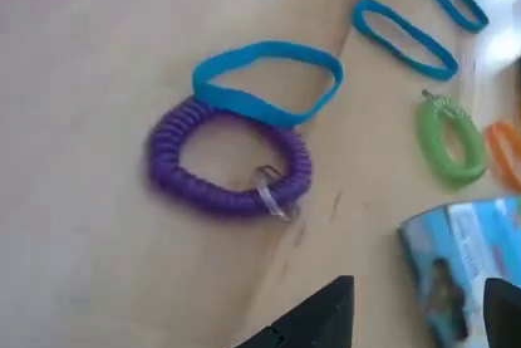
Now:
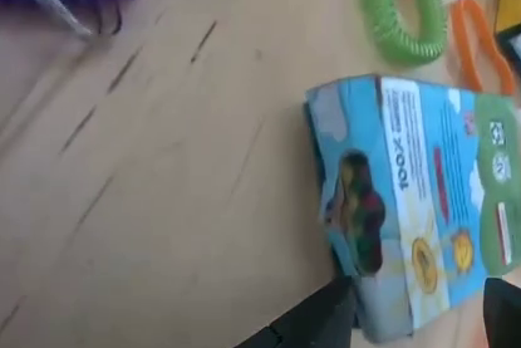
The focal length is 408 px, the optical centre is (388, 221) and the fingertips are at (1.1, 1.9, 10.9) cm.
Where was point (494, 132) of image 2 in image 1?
out of view
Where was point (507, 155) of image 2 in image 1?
out of view
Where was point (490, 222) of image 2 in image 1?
out of view
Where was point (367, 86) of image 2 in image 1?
[439, 213]
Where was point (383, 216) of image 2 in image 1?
[464, 298]
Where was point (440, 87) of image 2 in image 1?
[488, 201]
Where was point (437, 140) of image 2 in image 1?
[493, 238]
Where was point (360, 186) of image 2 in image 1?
[446, 279]
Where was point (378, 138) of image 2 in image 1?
[453, 246]
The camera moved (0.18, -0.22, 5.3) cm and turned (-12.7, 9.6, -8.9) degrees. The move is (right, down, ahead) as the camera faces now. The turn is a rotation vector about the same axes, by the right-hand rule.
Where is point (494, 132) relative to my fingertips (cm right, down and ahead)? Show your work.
Same point in image 1: out of view, so can't triangulate
Depth ≈ 16.0 cm
Right of the camera = (x − centre x) × depth / focal length = (494 − 388) × 16.0 / 408 = 4.2 cm
Down from the camera = (y − centre y) × depth / focal length = (132 − 221) × 16.0 / 408 = -3.5 cm
Offset = (right, down, depth) − fingertips = (4.2, -3.5, 16.0) − (1.1, 1.9, 10.9) = (3.1, -5.4, 5.1) cm
Between the fingers? no
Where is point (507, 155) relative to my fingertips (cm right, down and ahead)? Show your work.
Same point in image 1: out of view, so can't triangulate
Depth ≈ 16.9 cm
Right of the camera = (x − centre x) × depth / focal length = (507 − 388) × 16.9 / 408 = 4.9 cm
Down from the camera = (y − centre y) × depth / focal length = (155 − 221) × 16.9 / 408 = -2.7 cm
Offset = (right, down, depth) − fingertips = (4.9, -2.7, 16.9) − (1.1, 1.9, 10.9) = (3.8, -4.6, 6.0) cm
Between the fingers? no
